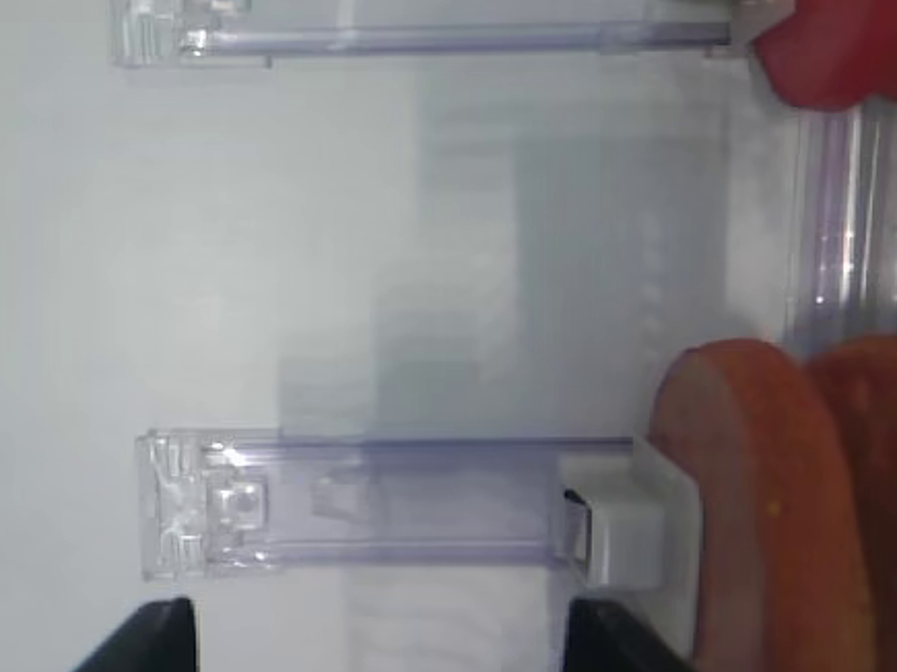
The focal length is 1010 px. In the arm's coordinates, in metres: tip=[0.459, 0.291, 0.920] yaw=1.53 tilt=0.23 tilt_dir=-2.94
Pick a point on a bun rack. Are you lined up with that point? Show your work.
Bun rack: at (370, 501)
Where the gripper would land: (399, 431)
Gap right in the picture ≈ -0.008 m
Gap up in the picture ≈ -0.019 m
Picture right, in the arm's axes = (cos(yaw), sin(yaw)) = (cos(1.53), sin(1.53)) = (0.041, 0.999)
Picture up, in the arm's axes = (-sin(yaw), cos(yaw)) = (-0.999, 0.041)
Move = gap right * picture right + gap up * picture up = -0.008 * (0.041, 0.999) + (-0.019) * (-0.999, 0.041) = (0.019, -0.009) m
New position = tip + move = (0.459, 0.291) + (0.019, -0.009) = (0.478, 0.282) m
Length of the move = sqrt(0.019^2 + (-0.009)^2) = 0.021 m
Lined up (within 0.02 m)? 0.021 >= 0.02, so no
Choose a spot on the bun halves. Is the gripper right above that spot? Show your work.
Bun halves: at (832, 574)
Where the gripper would land: (399, 431)
Gap right in the picture ≈ 0.070 m
Gap up in the picture ≈ -0.006 m
Picture right, in the arm's axes = (cos(yaw), sin(yaw)) = (cos(1.53), sin(1.53)) = (0.041, 0.999)
Picture up, in the arm's axes = (-sin(yaw), cos(yaw)) = (-0.999, 0.041)
Move = gap right * picture right + gap up * picture up = 0.070 * (0.041, 0.999) + (-0.006) * (-0.999, 0.041) = (0.009, 0.070) m
New position = tip + move = (0.459, 0.291) + (0.009, 0.070) = (0.468, 0.361) m
Length of the move = sqrt(0.009^2 + 0.070^2) = 0.071 m
Lined up (within 0.02 m)? 0.071 >= 0.02, so no
